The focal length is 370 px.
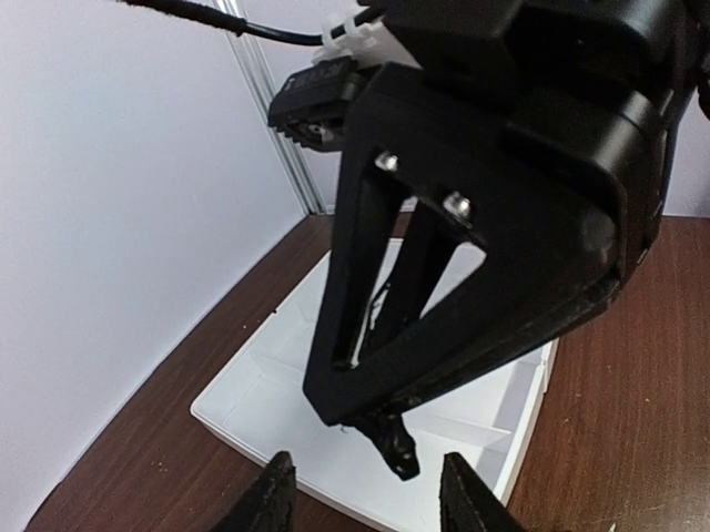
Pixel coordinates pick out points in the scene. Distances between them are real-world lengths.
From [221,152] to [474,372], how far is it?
1.888 feet

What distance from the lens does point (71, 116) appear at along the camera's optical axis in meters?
0.347

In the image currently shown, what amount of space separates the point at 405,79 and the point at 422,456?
244 millimetres

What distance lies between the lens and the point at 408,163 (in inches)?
2.83

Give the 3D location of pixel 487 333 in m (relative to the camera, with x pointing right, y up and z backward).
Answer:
(0.021, -0.010, -0.062)

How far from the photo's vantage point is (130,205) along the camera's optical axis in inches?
17.11

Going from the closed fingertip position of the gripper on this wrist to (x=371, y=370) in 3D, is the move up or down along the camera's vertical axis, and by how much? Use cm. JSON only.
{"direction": "up", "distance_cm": 3.2}

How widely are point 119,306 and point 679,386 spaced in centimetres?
60.9

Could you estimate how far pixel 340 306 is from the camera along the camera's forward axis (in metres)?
0.089

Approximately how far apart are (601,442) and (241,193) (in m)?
0.593

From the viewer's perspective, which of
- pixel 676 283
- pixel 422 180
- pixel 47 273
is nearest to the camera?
pixel 422 180

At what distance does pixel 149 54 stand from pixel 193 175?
0.205 m

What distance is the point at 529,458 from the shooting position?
21.7cm

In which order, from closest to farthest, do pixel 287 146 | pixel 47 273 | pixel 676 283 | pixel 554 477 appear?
pixel 554 477, pixel 676 283, pixel 47 273, pixel 287 146

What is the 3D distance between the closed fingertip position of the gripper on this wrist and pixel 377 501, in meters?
0.167

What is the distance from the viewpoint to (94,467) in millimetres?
322

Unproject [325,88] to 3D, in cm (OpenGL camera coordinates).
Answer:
(-1.4, 6.6, -12.0)

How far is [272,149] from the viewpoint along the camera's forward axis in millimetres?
640

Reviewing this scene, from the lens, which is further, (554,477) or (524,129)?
(554,477)

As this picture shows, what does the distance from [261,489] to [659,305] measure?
1.148 feet

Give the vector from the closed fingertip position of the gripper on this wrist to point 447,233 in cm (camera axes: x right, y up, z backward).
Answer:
(2.4, 6.6, -1.7)

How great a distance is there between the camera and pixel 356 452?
0.863 feet

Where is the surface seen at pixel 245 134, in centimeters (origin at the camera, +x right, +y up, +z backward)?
(-20.4, 24.5, -58.8)

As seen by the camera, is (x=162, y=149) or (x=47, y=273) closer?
(x=47, y=273)

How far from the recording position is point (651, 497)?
0.158m

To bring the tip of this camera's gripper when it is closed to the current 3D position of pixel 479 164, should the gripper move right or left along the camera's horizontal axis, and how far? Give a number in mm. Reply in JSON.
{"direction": "right", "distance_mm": 18}

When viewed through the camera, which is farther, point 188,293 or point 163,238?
point 188,293
